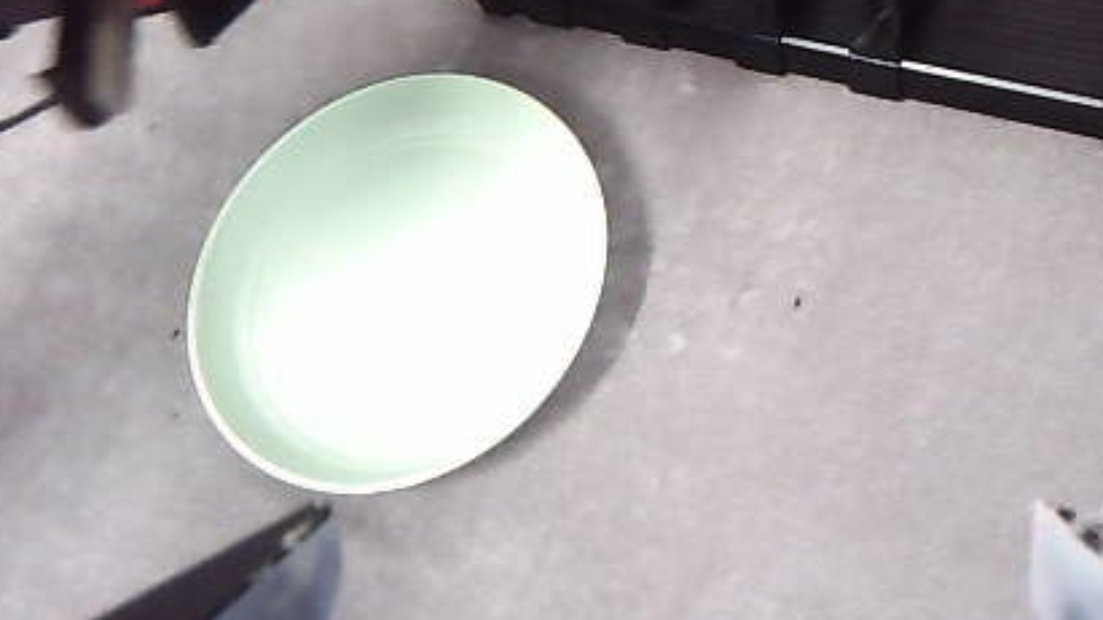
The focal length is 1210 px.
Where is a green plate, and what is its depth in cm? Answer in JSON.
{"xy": [401, 272], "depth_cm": 55.9}
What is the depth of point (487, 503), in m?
0.507
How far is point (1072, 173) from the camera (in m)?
0.495
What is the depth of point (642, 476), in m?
0.494
